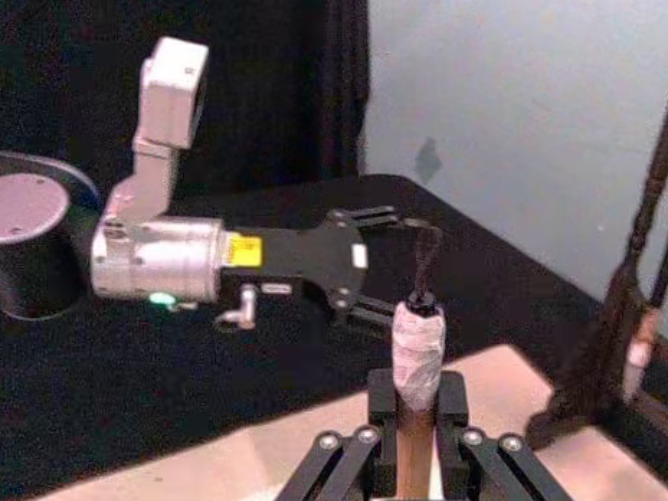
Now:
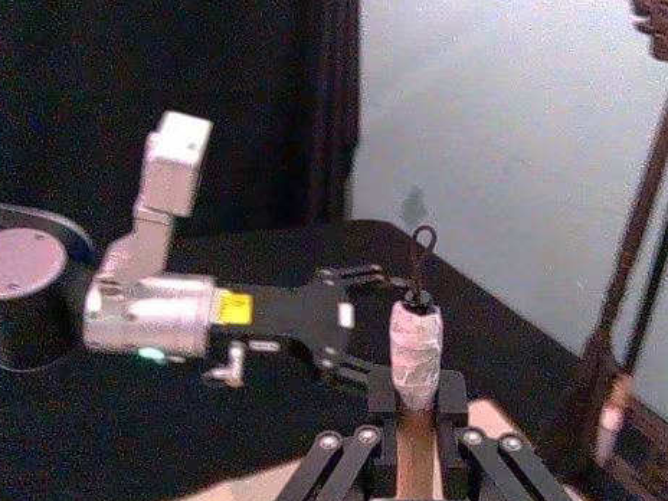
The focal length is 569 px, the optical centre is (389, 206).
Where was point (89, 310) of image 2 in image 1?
[96, 254]
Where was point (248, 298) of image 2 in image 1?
[257, 241]
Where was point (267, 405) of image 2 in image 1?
[284, 354]
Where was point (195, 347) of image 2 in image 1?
[206, 291]
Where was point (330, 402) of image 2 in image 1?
[346, 343]
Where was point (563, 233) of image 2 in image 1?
[583, 176]
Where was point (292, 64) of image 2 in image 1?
[299, 16]
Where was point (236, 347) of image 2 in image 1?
[248, 290]
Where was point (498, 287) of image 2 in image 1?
[517, 235]
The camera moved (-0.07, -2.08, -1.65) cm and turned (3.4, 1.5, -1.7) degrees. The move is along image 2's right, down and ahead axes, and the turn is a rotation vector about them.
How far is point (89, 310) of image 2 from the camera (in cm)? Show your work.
Same point in image 1: (96, 254)
Lens distortion: small
With the camera's turn undone = (96, 254) rotated by (-3.4, -1.5, 1.7) degrees = (73, 280)
Parallax in y = 280 - 310 = -30 px
Pixels from centre = 280 - 206 = 74 px
Depth = (focal length * move down - pixels from centre * move ahead) / parallax = (569 * (-2.08) - 74 * (-1.65)) / (-30) = (-1183.52 - (-122.1)) / (-30) = -1061.42 / (-30) = 35.4 cm
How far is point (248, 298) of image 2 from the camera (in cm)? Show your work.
Same point in image 1: (257, 241)
Lens distortion: small
With the camera's turn undone = (257, 241) rotated by (-3.4, -1.5, 1.7) degrees = (239, 271)
Parallax in y = 271 - 298 = -27 px
Pixels from centre = 271 - 206 = 65 px
Depth = (focal length * move down - pixels from centre * move ahead) / parallax = (569 * (-2.08) - 65 * (-1.65)) / (-27) = (-1183.52 - (-107.25)) / (-27) = -1076.27 / (-27) = 39.9 cm
